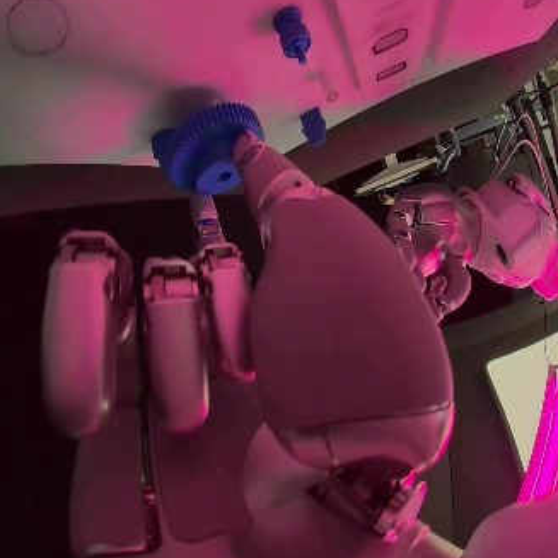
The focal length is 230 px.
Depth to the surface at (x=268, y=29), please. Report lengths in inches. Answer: 3.2 in
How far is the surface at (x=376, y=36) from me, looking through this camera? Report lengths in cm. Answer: 9.3 cm
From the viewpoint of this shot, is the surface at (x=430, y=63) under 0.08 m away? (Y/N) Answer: N
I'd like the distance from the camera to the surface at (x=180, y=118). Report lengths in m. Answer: 0.120 m
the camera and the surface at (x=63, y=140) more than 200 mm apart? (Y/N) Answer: N
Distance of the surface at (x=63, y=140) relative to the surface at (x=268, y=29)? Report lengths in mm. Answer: 121 mm
